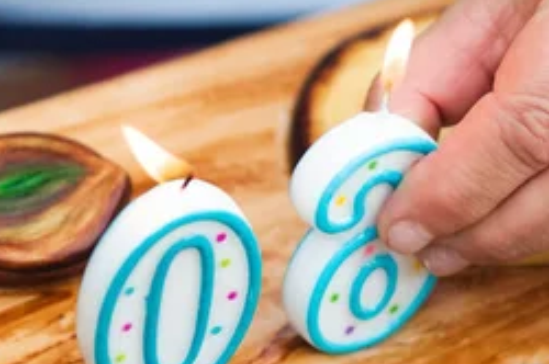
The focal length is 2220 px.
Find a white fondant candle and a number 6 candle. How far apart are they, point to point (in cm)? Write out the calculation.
White fondant candle: pixel (167, 292), depth ≈ 42.0 cm
Number 6 candle: pixel (345, 226), depth ≈ 43.4 cm
Gap across the image ≈ 3.7 cm
Depth gap = 43.4 − 42.0 = 1.4 cm
Straight-line distance = √(gap across the image² + depth gap²) = √(3.7² + 1.4²) = 4.0 cm
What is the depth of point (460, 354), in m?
0.46
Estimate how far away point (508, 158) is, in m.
0.44
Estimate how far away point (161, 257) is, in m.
0.41
